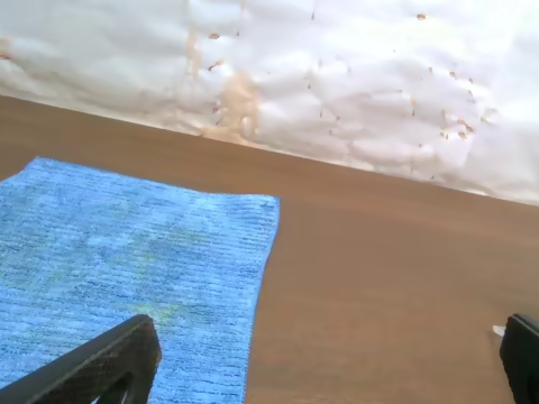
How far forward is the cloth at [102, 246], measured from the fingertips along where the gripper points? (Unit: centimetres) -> In the gripper's forward direction, the gap from the tips to the cloth at [102, 246] measures 19.9 cm.
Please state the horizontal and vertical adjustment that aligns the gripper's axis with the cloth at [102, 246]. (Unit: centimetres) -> The in-plane displacement from the gripper axis to the cloth at [102, 246] amounts to 21.7 cm left and 11.2 cm down.
